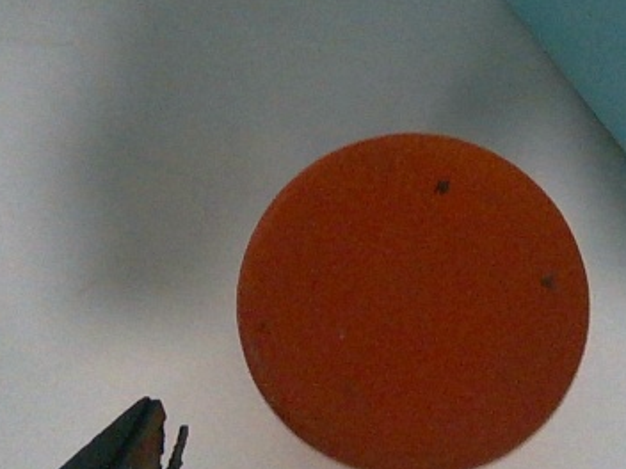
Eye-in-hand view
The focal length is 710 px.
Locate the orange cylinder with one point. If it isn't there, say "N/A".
(x=415, y=302)
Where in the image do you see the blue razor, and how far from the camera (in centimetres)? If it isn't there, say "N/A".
N/A
